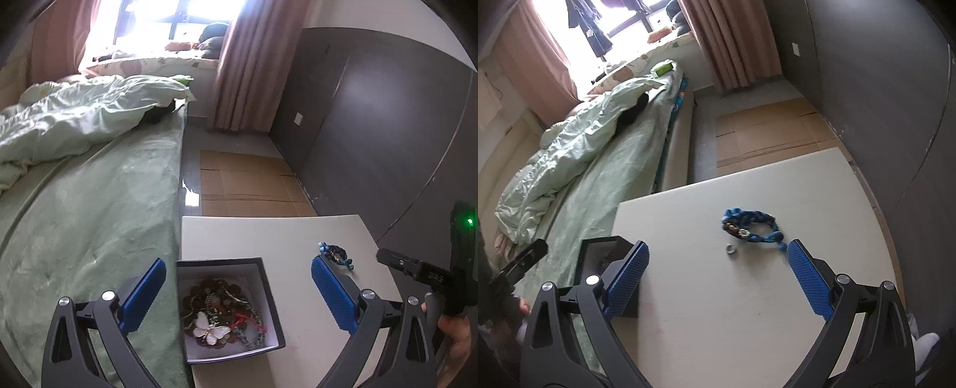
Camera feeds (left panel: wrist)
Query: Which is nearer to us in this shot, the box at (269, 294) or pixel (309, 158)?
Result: Closer: the box at (269, 294)
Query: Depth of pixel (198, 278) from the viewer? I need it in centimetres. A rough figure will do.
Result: Maybe 22 centimetres.
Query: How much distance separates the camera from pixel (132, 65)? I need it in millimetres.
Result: Roughly 1006 millimetres from the viewpoint.
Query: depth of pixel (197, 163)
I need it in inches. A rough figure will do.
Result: Roughly 47 inches.
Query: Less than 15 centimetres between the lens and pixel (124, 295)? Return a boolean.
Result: true
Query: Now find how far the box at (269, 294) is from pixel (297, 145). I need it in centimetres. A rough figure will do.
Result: Roughly 130 centimetres in a straight line.
